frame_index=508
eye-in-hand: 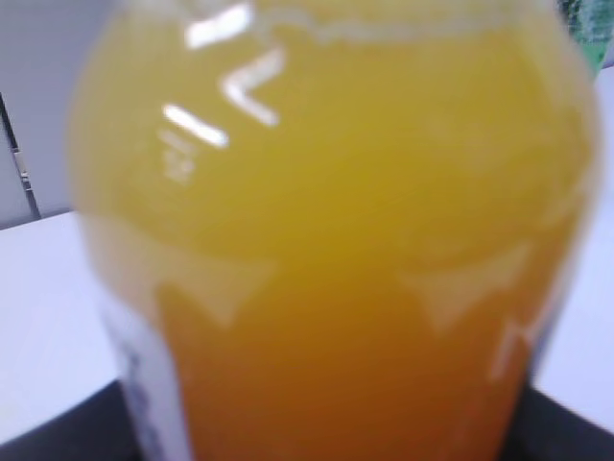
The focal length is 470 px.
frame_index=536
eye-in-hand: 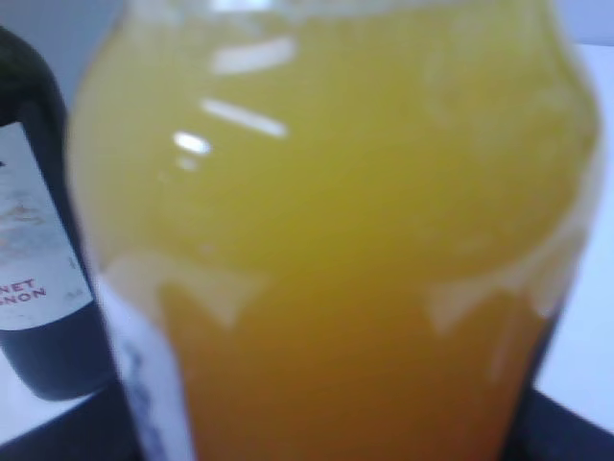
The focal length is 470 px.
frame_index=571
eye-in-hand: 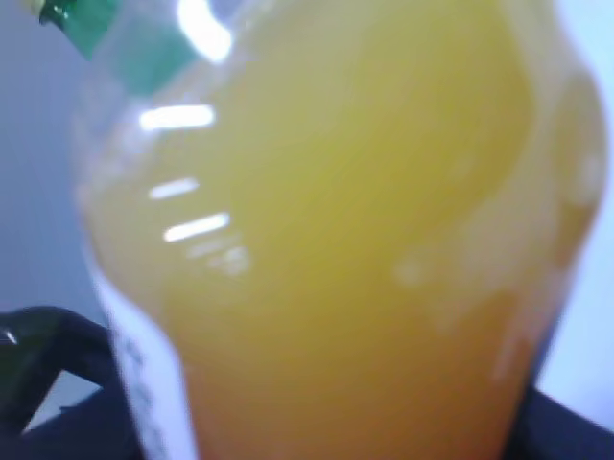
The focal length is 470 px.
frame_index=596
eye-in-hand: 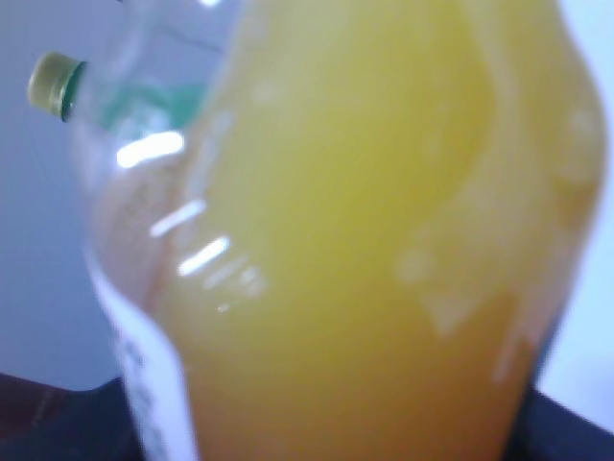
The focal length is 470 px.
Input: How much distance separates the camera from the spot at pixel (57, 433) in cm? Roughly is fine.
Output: about 7 centimetres
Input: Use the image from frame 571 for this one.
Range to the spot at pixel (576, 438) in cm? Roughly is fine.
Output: about 7 centimetres
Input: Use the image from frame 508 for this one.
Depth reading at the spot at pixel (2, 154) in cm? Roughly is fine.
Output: about 25 centimetres
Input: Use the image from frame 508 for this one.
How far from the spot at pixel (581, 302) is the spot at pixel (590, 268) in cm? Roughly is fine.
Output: about 3 centimetres
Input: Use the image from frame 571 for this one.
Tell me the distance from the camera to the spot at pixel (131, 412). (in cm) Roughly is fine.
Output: about 7 centimetres
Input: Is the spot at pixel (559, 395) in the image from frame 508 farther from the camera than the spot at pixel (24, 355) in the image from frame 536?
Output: nope
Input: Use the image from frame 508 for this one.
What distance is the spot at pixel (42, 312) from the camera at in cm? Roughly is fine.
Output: about 22 centimetres
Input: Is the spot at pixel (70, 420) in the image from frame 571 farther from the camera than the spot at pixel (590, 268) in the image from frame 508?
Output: nope
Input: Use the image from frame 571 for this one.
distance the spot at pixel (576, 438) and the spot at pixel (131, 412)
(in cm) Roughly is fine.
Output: about 6 centimetres
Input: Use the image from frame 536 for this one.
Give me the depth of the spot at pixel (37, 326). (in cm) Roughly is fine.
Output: about 19 centimetres
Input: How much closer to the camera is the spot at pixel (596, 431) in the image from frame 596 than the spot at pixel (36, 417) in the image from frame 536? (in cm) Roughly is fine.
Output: 15 centimetres
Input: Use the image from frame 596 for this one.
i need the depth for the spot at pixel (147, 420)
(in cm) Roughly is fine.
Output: about 7 centimetres
